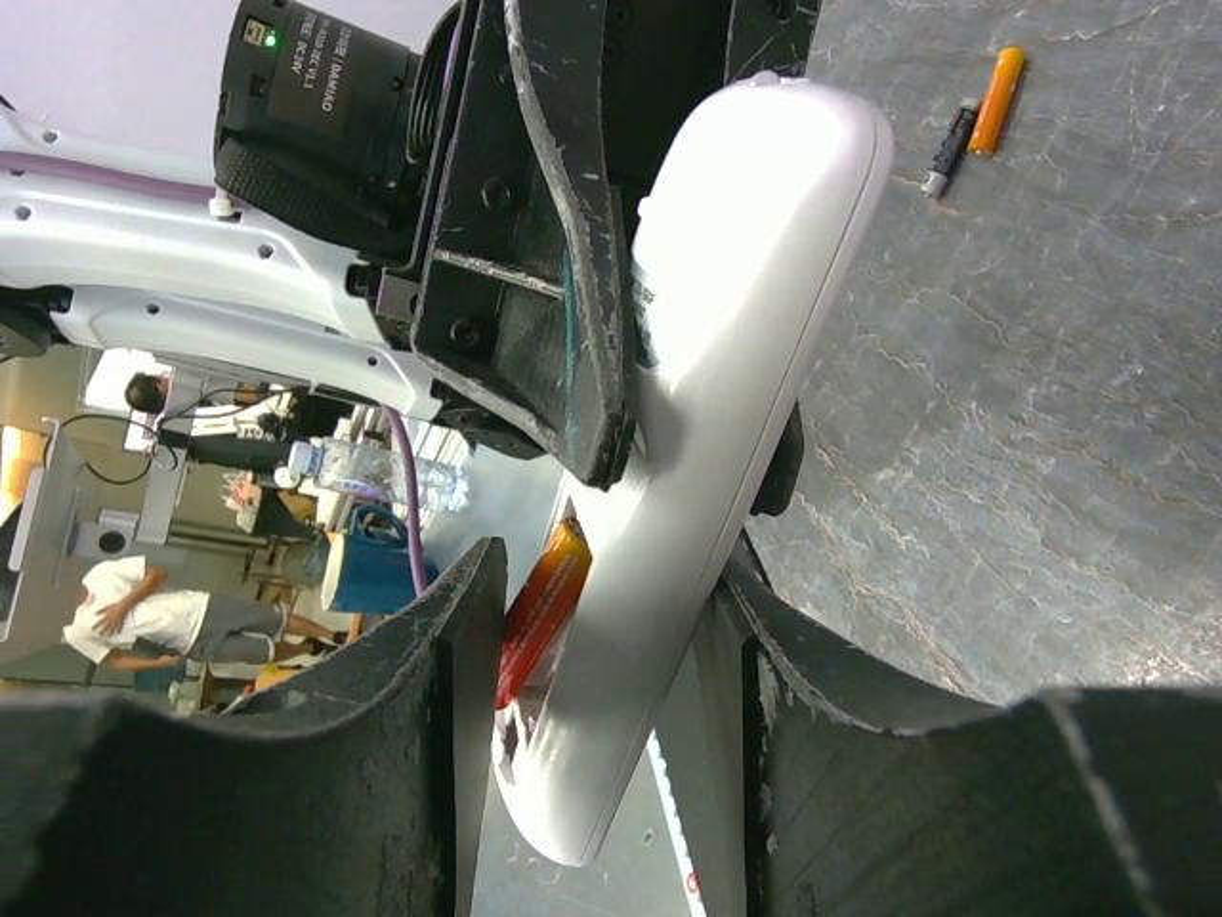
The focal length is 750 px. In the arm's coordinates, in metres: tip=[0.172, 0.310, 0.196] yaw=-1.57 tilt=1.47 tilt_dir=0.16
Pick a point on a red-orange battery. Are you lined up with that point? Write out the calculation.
Red-orange battery: at (541, 608)
Where the gripper would land if it went straight down: (1096, 657)
Error right in the image ≈ 0.004 m
Error up in the image ≈ -0.015 m, after correcting for the viewing angle (in raw pixels, the point is above the landing spot)
Image right, in the arm's axes = (cos(yaw), sin(yaw)) = (cos(-1.57), sin(-1.57)) = (0.001, -1.000)
Image up, in the arm's axes = (-sin(yaw), cos(yaw)) = (1.000, 0.001)
Move = error right × image right + error up × image up = 0.004 × (0.001, -1.000) + (-0.015) × (1.000, 0.001) = (-0.015, -0.004) m
Target = tip + move = (0.172, 0.310) + (-0.015, -0.004) = (0.157, 0.306) m
Distance to move = √((-0.015)² + (-0.004)²) = 0.016 m
Lined up (within 0.02 m)? 0.016 < 0.02, so yes
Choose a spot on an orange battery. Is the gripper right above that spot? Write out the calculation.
Orange battery: at (995, 100)
Where the gripper would land if it went straight down: (1096, 657)
Error right in the image ≈ 0.037 m, after correcting for the viewing angle (in raw pixels, the point is left of the landing spot)
Error up in the image ≈ 0.224 m
Image right, in the arm's axes = (cos(yaw), sin(yaw)) = (cos(-1.57), sin(-1.57)) = (0.001, -1.000)
Image up, in the arm's axes = (-sin(yaw), cos(yaw)) = (1.000, 0.001)
Move = error right × image right + error up × image up = 0.037 × (0.001, -1.000) + 0.224 × (1.000, 0.001) = (0.224, -0.037) m
Target = tip + move = (0.172, 0.310) + (0.224, -0.037) = (0.396, 0.273) m
Distance to move = √(0.224² + (-0.037)²) = 0.227 m
Lined up (within 0.02 m)? 0.227 ≥ 0.02, so no
